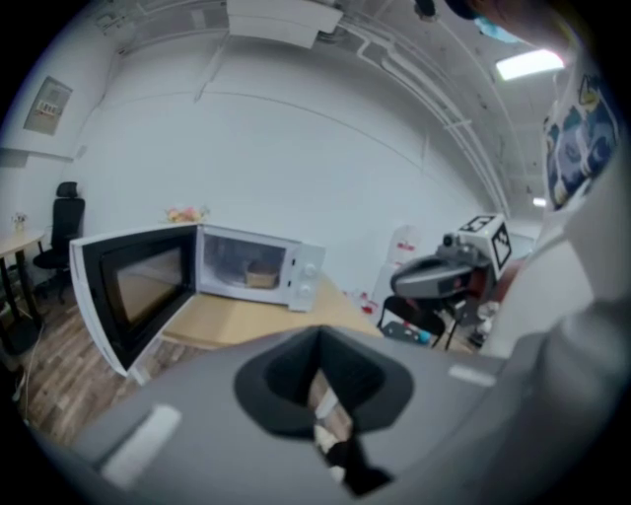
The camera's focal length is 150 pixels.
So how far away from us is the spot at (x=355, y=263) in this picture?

roughly 144.5 cm

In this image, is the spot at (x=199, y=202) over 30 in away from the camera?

yes

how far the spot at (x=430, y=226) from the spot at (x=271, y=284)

roughly 206.1 cm

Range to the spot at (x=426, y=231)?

roughly 165.1 cm

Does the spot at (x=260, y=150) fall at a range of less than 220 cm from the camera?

yes

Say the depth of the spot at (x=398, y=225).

roughly 150.9 cm

